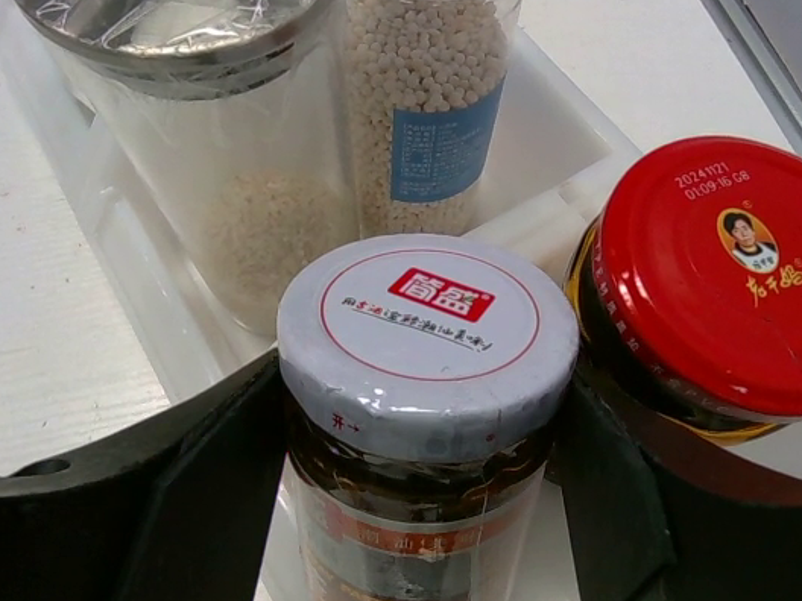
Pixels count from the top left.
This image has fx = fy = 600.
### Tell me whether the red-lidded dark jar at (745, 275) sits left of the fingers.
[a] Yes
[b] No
[b]

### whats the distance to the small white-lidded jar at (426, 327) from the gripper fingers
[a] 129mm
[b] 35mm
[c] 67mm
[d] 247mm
[b]

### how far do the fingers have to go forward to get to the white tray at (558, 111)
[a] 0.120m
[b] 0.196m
[b]

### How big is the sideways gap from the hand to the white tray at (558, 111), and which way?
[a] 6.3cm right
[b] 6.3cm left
[a]

